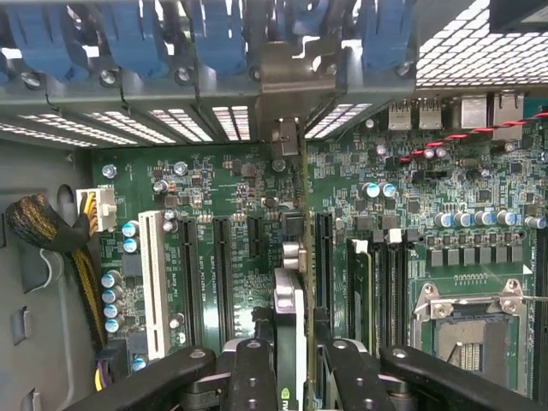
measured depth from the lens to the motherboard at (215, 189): 0.20 m
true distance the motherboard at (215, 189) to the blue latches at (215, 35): 0.13 m
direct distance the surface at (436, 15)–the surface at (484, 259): 0.17 m
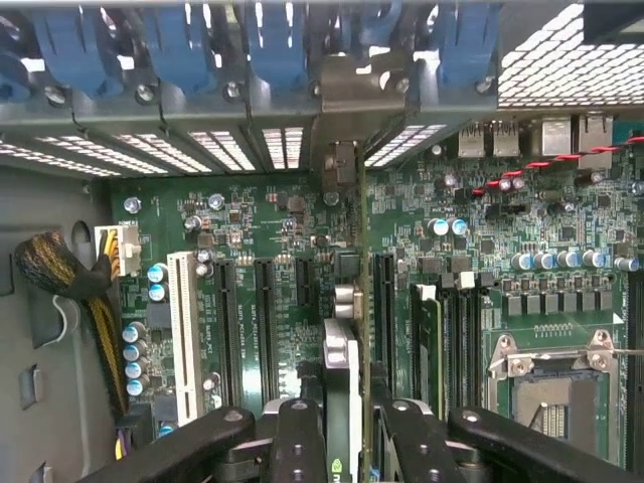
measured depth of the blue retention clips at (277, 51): 0.08 m
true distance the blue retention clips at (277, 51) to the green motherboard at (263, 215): 0.13 m
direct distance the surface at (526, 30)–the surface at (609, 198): 0.16 m
